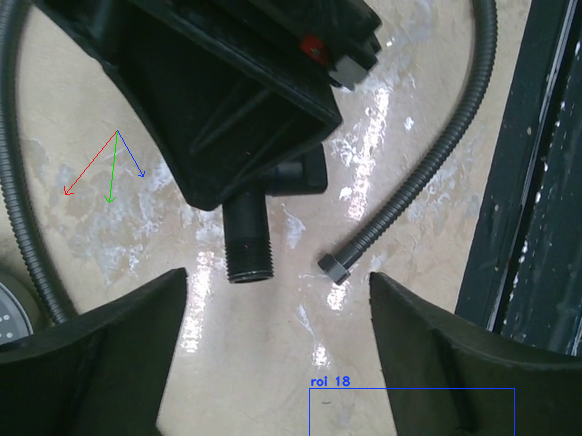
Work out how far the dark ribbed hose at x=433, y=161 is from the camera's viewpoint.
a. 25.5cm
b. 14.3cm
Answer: a
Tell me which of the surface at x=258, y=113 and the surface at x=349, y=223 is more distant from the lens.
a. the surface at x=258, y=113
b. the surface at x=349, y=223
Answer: b
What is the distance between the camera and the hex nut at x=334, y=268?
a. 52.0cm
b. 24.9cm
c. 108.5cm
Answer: b
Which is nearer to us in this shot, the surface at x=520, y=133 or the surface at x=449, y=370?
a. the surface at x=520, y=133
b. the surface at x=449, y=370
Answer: b
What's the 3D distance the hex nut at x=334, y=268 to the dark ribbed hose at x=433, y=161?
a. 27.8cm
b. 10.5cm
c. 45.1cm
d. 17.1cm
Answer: b
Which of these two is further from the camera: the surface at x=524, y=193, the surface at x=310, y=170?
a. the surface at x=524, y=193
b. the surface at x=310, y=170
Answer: a
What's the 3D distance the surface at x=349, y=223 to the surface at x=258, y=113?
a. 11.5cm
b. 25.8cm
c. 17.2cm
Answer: c
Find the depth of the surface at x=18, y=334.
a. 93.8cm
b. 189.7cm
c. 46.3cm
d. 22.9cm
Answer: d
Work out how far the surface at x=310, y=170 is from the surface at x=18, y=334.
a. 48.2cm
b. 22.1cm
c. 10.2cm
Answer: b
